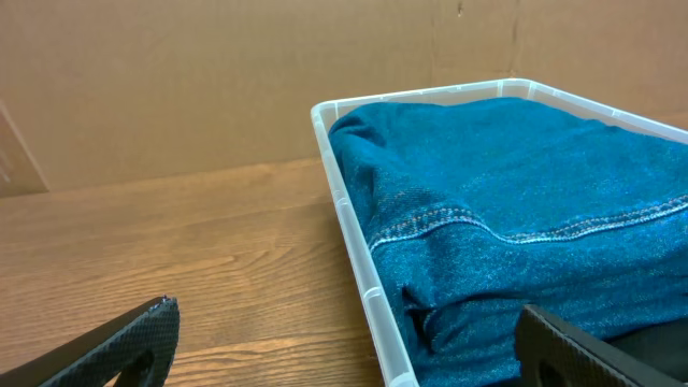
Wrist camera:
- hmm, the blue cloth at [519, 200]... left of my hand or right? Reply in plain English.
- Going by the photo, right.
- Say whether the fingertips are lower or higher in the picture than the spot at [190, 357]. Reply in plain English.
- The fingertips are higher in the picture.
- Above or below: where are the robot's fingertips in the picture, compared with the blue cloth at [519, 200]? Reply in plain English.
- In the picture, the robot's fingertips are below the blue cloth at [519, 200].
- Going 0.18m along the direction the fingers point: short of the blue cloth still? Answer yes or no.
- No.
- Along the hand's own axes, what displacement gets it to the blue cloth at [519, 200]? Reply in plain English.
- It's 0.113m right, 0.031m down and 0.131m forward in the gripper's frame.
